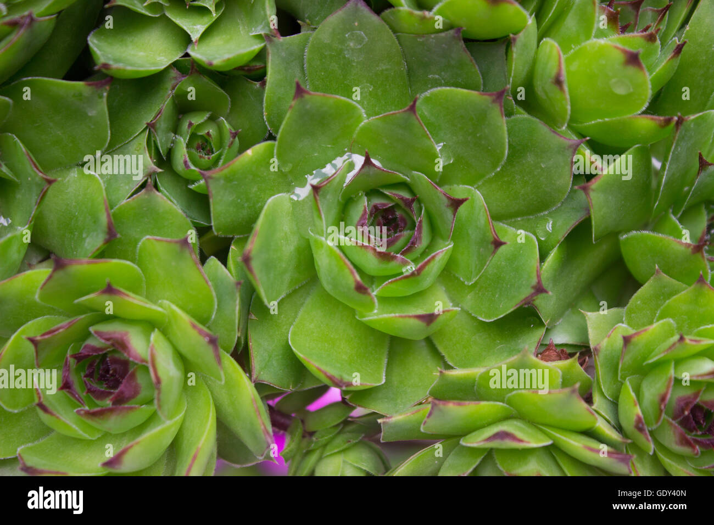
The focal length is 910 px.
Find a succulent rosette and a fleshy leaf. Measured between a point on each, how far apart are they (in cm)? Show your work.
Succulent rosette: at (511, 422), depth ≈ 22.9 cm
Fleshy leaf: at (324, 344), depth ≈ 24.1 cm
Difference in the image plane ≈ 5.1 cm
Depth difference = 24.1 - 22.9 = 1.2 cm
Straight-line distance = √(difference in the image plane² + depth difference²) = √(5.1² + 1.2²) = 5.2 cm
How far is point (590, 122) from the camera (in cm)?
24.4
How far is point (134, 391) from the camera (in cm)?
22.8
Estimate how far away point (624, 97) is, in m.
0.236
